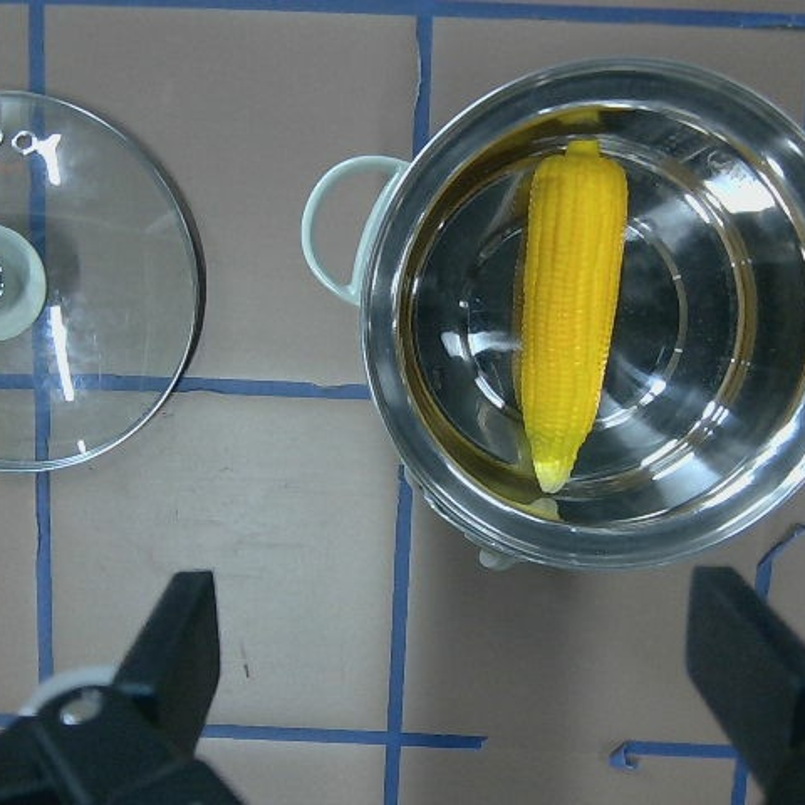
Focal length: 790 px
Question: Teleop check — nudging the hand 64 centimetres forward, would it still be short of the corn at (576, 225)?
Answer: No.

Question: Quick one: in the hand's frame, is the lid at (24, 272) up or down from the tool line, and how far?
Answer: It's 4.9 centimetres up in the gripper's frame.

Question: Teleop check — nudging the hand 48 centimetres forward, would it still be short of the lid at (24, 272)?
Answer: No.

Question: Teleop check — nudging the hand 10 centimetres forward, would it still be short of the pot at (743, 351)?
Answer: Yes.

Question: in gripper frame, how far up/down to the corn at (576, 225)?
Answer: Move the gripper 7.5 centimetres up.

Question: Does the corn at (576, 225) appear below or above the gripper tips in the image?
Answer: In the image, the corn at (576, 225) is above the gripper tips.

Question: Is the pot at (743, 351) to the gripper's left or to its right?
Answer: Right, that's it.

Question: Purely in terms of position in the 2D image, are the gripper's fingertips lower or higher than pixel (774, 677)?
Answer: The gripper's fingertips are higher in the 2D image.

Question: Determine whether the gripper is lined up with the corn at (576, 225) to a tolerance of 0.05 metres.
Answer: No.

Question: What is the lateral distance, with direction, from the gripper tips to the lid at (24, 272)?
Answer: It's 23.7 centimetres to the left.

